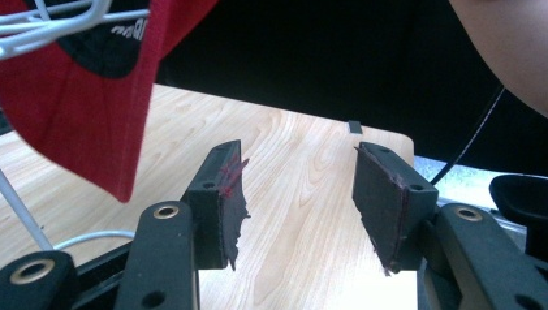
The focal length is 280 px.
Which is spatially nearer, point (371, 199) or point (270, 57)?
point (371, 199)

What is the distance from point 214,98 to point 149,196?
305 millimetres

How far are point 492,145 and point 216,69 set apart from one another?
1.313 metres

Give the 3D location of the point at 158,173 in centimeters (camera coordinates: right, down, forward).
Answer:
(-15.3, 2.5, 37.3)

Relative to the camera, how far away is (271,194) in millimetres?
349

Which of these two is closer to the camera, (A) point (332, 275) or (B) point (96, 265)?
(B) point (96, 265)

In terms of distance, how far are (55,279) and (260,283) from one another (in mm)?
220

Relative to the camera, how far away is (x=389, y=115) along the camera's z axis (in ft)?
3.975

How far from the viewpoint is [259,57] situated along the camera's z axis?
1330 millimetres

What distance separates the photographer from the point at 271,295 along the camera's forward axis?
0.241 m

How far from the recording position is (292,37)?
1.212 meters

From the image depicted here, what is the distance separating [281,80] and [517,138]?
3.278 ft

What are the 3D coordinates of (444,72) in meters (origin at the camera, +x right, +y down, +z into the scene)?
(0.634, -0.307, 1.045)

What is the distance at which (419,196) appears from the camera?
0.073 metres

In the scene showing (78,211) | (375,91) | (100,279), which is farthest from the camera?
(375,91)

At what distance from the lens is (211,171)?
8.4 centimetres

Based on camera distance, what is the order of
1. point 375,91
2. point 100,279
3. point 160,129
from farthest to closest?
point 375,91, point 160,129, point 100,279

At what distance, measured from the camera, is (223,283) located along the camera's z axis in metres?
0.248

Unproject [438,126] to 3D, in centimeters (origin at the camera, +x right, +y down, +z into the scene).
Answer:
(68.0, -11.6, 116.7)

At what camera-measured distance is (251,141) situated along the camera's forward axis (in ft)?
1.489

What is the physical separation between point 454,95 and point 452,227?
4.020 ft

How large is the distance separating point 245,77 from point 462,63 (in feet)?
3.025

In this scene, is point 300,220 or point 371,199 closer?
point 371,199
